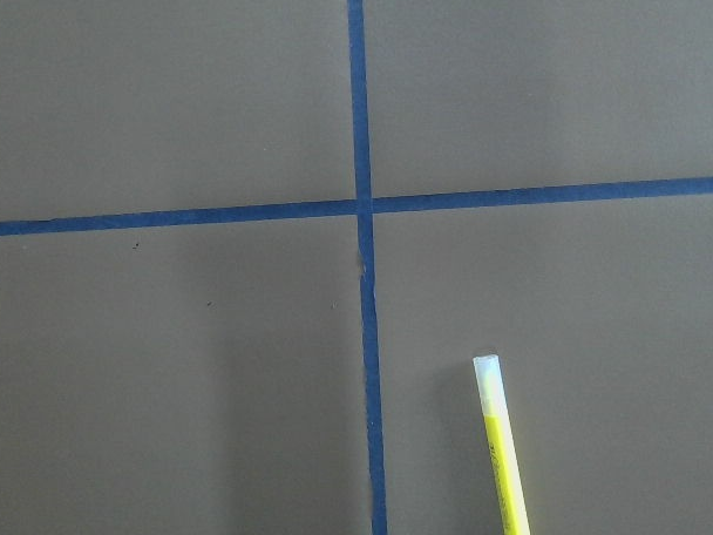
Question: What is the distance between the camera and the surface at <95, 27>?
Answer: 37.2 cm

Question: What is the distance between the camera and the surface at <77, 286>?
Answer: 37.9 cm

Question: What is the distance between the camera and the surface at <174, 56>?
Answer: 36.7 cm

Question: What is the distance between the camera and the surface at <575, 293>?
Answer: 34.4 cm

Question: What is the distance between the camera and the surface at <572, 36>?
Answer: 34.0 cm

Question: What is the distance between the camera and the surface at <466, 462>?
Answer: 35.4 cm

